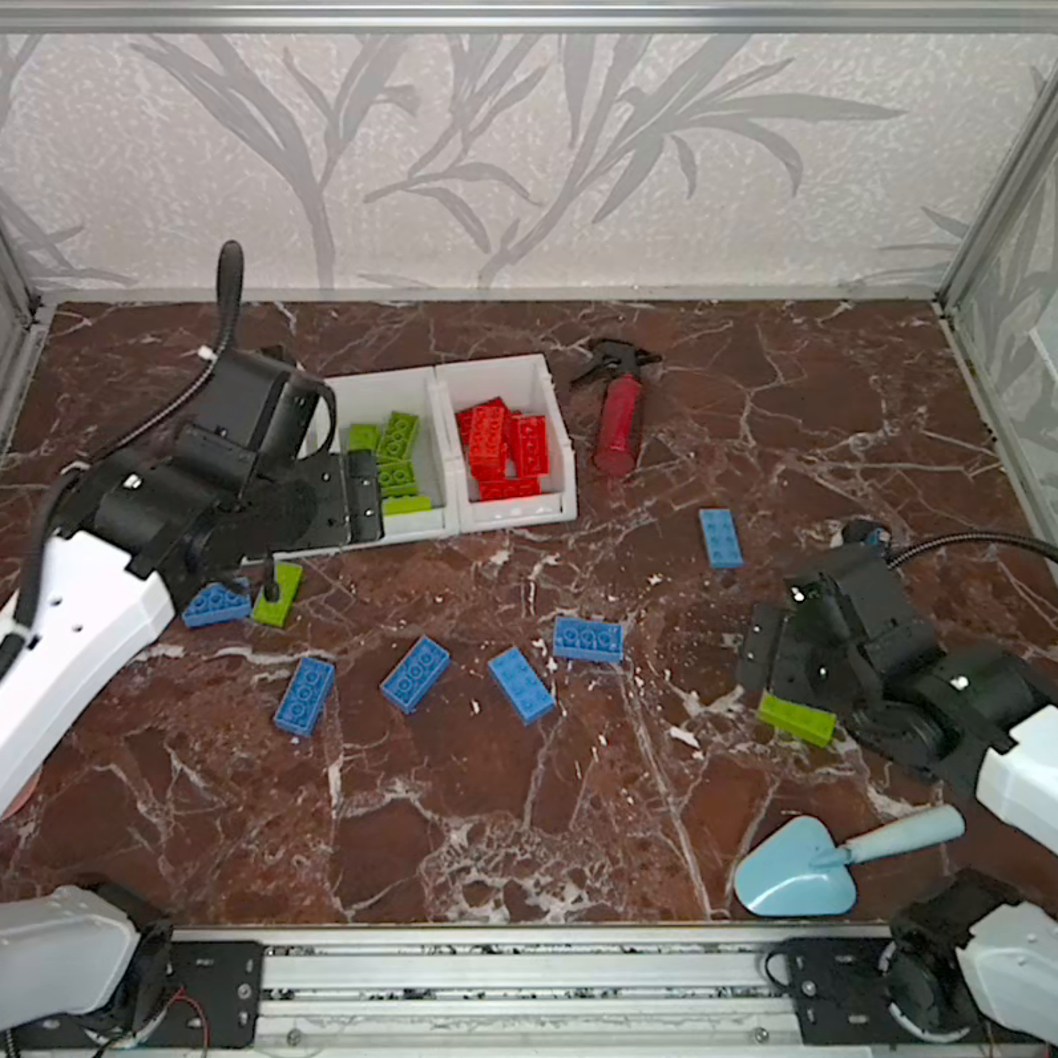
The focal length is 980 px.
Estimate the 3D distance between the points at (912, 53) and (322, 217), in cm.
67.5
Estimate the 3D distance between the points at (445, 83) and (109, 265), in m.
0.494
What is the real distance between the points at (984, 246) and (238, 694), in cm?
99.8
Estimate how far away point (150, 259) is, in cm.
123.3
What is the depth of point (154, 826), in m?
0.833
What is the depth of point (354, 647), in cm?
93.5
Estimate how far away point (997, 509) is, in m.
1.042
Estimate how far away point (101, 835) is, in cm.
83.0
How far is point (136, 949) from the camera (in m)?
0.644
